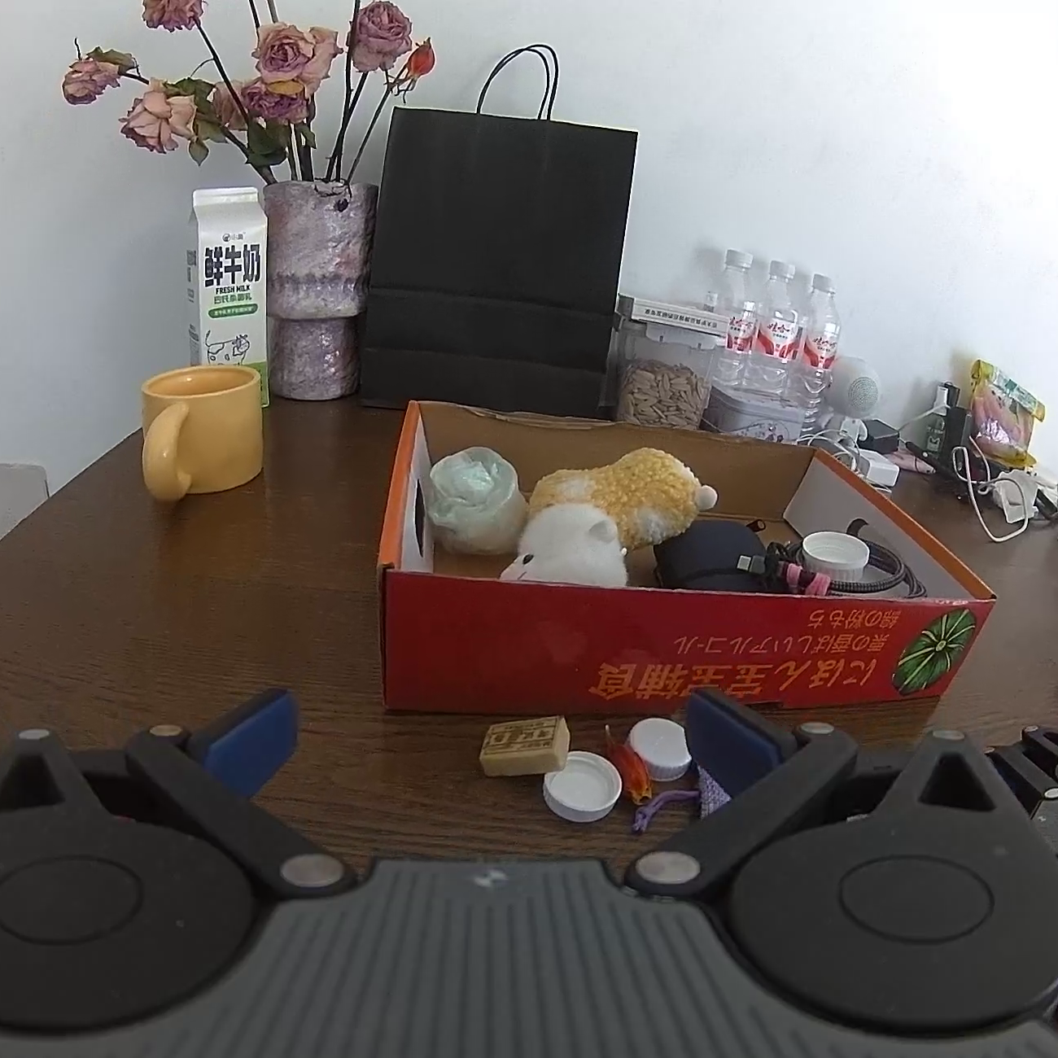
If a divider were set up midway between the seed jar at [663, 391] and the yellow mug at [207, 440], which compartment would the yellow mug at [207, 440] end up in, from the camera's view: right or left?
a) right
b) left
b)
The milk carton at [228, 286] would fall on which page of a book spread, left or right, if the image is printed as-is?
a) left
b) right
a)
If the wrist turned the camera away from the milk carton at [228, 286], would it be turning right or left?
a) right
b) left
a)
